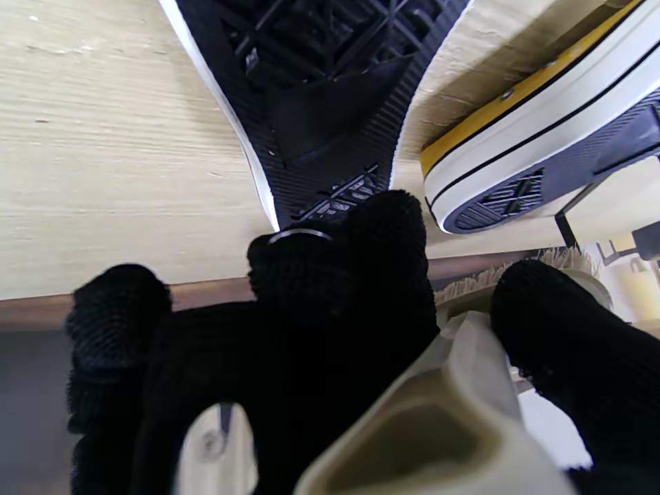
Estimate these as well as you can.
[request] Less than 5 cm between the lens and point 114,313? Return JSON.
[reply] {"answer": false}
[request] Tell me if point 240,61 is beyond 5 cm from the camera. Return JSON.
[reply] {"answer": true}
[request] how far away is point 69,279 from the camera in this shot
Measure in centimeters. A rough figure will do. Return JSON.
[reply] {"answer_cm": 32}
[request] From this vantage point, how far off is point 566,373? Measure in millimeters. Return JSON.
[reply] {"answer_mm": 69}
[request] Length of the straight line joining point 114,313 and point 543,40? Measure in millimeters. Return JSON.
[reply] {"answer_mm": 217}
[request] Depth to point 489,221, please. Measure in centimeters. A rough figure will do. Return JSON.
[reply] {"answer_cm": 24}
